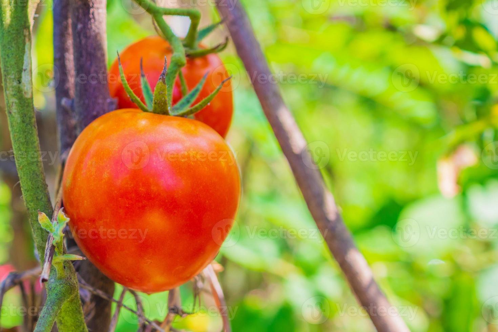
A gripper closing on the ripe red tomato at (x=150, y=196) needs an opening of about 7 centimeters.
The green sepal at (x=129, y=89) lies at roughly 25 centimeters from the camera.
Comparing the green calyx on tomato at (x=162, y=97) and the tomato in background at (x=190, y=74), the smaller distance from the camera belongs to the green calyx on tomato.
